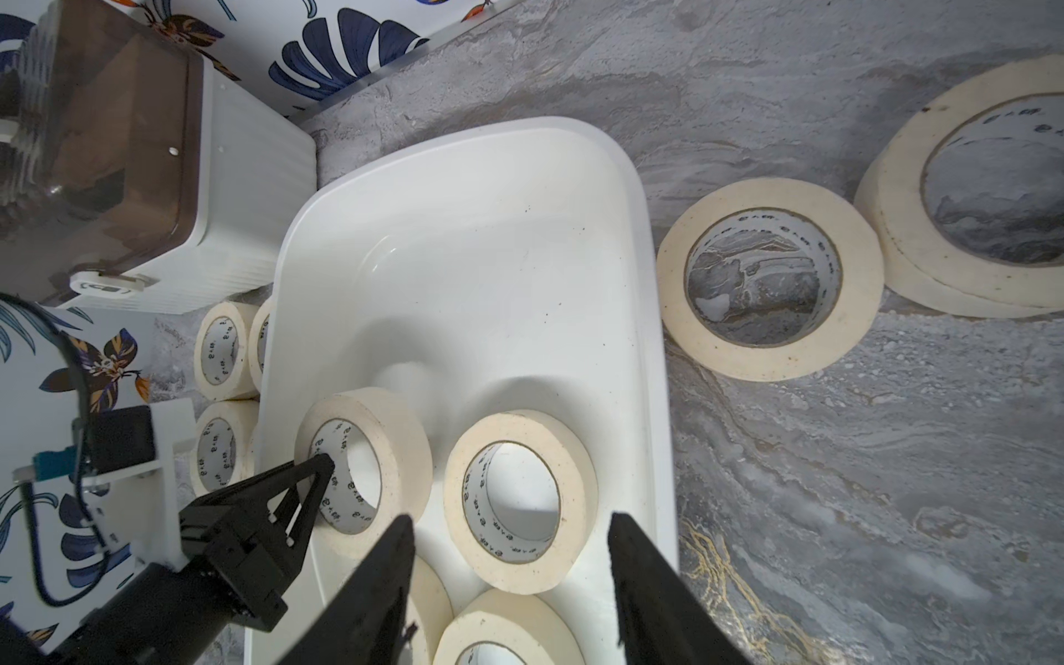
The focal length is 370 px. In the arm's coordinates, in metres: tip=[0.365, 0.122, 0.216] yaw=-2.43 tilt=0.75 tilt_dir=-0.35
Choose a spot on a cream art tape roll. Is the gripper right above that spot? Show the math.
Cream art tape roll: at (518, 543)
Where the gripper would land: (627, 446)
Offset right in the picture ~ -0.086 m
Offset up in the picture ~ -0.074 m
Picture right, in the arm's axes = (cos(yaw), sin(yaw)) = (cos(-2.43), sin(-2.43)) = (-0.757, -0.653)
Picture up, in the arm's axes = (-sin(yaw), cos(yaw)) = (0.653, -0.757)
Move = offset right * picture right + offset up * picture up = -0.086 * (-0.757, -0.653) + (-0.074) * (0.653, -0.757) = (0.017, 0.112) m
New position = tip + move = (0.365, 0.122) + (0.017, 0.112) = (0.382, 0.234) m
Length of the move = sqrt(0.017**2 + 0.112**2) = 0.113 m
Lined up (within 0.02 m)? 0.113 >= 0.02, so no
